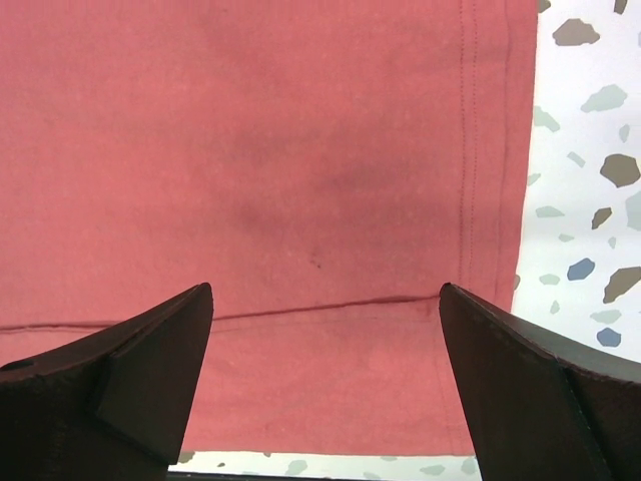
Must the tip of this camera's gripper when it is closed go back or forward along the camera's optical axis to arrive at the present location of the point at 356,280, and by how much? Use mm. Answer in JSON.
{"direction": "forward", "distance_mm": 88}

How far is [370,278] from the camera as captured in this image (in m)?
0.237

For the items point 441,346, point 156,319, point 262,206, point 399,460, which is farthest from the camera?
point 399,460

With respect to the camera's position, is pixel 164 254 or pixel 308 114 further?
pixel 164 254

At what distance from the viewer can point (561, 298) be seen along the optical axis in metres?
0.232

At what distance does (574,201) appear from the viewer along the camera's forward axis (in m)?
0.212

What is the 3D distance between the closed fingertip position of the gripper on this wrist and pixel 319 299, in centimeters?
9.6

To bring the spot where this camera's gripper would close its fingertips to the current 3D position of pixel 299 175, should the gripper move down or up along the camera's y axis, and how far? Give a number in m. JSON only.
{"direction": "up", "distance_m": 0.057}

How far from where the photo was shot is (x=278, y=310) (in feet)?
0.816

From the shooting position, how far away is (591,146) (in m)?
0.202

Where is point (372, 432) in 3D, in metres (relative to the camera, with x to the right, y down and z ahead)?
(0.031, 0.131, 0.276)

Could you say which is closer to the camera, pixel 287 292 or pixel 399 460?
pixel 287 292

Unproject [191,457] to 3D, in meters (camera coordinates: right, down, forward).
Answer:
(-0.105, 0.161, 0.299)

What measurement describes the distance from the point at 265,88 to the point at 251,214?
6.9 centimetres

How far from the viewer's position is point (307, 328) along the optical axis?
251mm

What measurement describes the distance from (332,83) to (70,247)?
0.621ft

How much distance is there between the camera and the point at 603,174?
20.6 centimetres

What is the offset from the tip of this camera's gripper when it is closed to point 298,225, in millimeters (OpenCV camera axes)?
(-16, -30, 79)

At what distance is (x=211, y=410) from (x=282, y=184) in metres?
0.173

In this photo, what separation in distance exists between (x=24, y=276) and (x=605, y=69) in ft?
1.170

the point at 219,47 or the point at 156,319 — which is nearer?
the point at 156,319

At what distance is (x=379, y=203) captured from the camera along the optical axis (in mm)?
221

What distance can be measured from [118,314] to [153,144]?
4.60 inches

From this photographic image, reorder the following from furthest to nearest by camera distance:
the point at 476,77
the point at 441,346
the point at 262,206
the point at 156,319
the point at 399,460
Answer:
the point at 399,460
the point at 441,346
the point at 262,206
the point at 476,77
the point at 156,319

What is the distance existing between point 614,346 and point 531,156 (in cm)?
13.3

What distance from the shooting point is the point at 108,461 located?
0.080 metres

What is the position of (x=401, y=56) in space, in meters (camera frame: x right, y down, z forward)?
(0.036, -0.095, 0.195)
